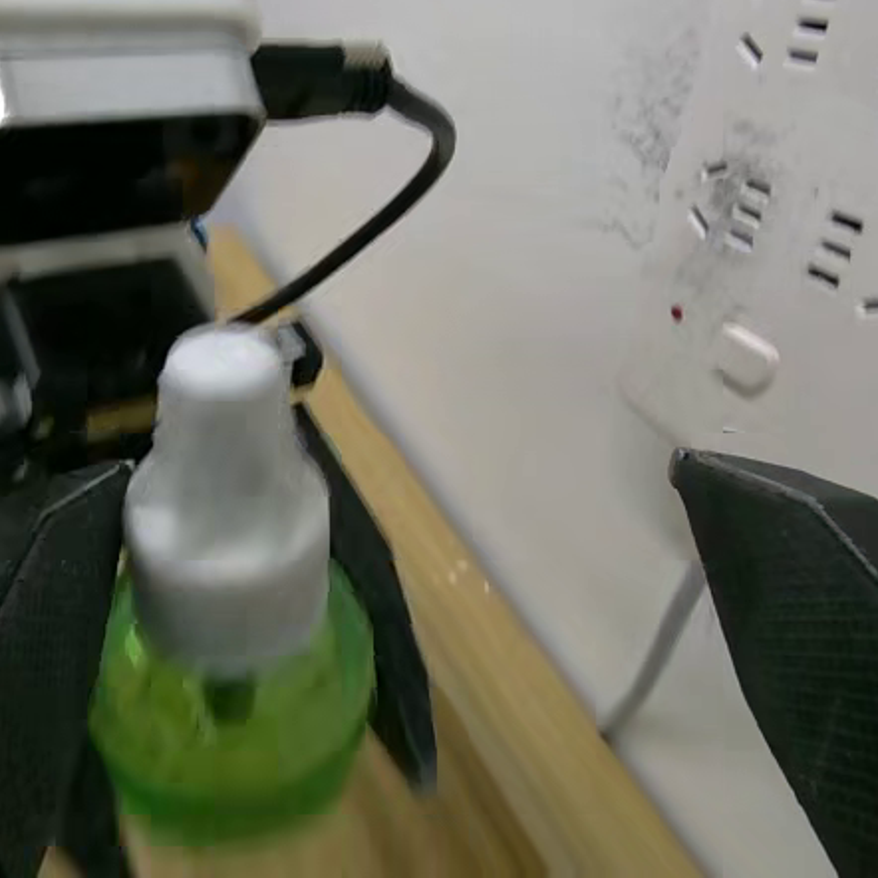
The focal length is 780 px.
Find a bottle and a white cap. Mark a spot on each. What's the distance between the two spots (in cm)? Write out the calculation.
Bottle: pixel (229, 708), depth: about 10.2 cm
White cap: pixel (225, 499), depth: about 9.0 cm
Difference in the image plane: about 2.9 cm
Depth difference = 10.2 - 9.0 = 1.2 cm
Straight-line distance = sqrt(difference in the image plane^2 + depth difference^2) = sqrt(2.9^2 + 1.2^2) = 3.1 cm
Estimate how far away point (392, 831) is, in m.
0.327
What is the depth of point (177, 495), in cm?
9.0
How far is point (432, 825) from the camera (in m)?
0.330
